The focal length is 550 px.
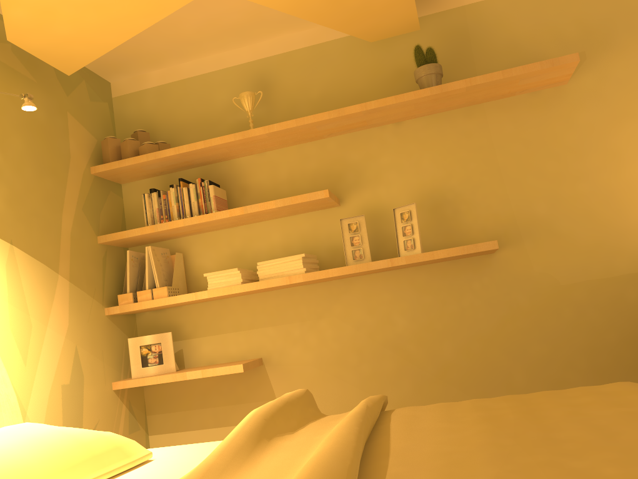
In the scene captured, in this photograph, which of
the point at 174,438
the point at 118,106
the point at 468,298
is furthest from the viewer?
the point at 118,106

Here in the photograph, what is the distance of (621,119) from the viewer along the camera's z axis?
9.18 ft

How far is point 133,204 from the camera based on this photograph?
3.38m

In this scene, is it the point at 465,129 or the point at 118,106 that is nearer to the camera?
the point at 465,129

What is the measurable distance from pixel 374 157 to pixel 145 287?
1474 mm

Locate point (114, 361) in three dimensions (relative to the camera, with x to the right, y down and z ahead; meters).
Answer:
(-1.12, 0.66, 3.03)

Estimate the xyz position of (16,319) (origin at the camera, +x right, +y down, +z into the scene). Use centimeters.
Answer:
(-131, 35, 240)

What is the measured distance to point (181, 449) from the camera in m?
1.86

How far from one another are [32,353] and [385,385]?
5.61ft

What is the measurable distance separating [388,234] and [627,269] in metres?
1.19

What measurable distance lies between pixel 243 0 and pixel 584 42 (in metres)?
1.78

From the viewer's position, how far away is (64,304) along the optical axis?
2.72 m

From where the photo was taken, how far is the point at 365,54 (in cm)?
314

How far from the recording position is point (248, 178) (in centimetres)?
323

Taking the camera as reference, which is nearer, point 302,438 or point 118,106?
point 302,438

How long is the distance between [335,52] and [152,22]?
43.3 inches

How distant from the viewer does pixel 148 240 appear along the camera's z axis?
10.6 feet

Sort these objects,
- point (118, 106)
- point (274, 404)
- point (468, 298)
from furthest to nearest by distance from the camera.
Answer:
point (118, 106)
point (468, 298)
point (274, 404)

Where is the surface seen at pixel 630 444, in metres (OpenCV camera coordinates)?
(0.60, 0.39, 1.06)

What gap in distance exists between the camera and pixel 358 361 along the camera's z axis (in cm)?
298

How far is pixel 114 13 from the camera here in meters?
2.37

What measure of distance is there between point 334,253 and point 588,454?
2.10 m

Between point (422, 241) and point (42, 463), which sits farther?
point (422, 241)
